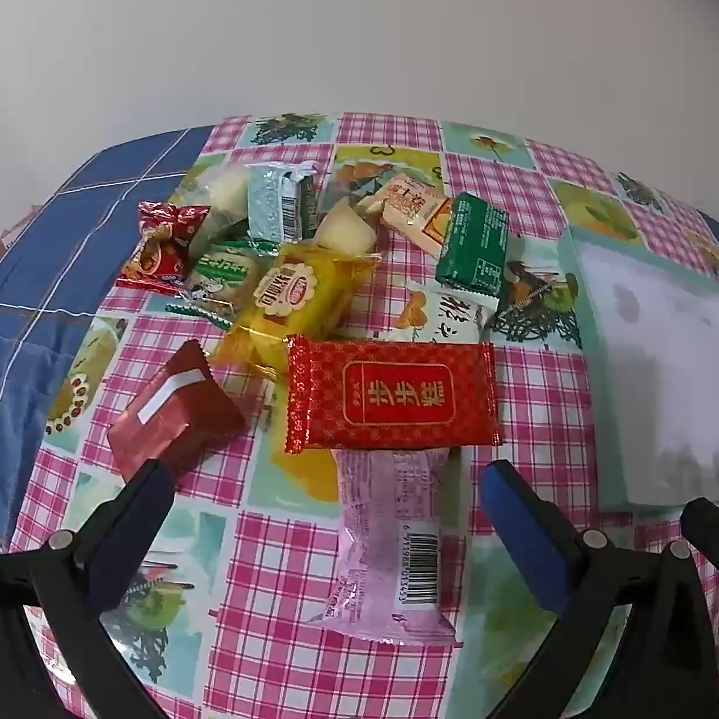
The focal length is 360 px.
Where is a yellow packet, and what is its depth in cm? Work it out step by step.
Pixel: (306, 293)
Opposite edges: (256, 285), (331, 332)
Size in pixels = √((331 - 256)² + (332 - 285)²) = 89 px
Physical size ≈ 5.3 cm
Depth = focal length · physical size / size in pixels = 360 · 5.3 / 89 = 21.4 cm
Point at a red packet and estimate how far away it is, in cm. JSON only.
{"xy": [182, 410], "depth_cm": 17.3}
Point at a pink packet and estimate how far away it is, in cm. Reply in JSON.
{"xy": [384, 596], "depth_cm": 12.3}
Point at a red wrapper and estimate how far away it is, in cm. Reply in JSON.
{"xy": [358, 394], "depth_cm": 17.8}
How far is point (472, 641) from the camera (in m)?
0.133
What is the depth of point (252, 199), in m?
0.262
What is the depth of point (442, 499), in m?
0.177
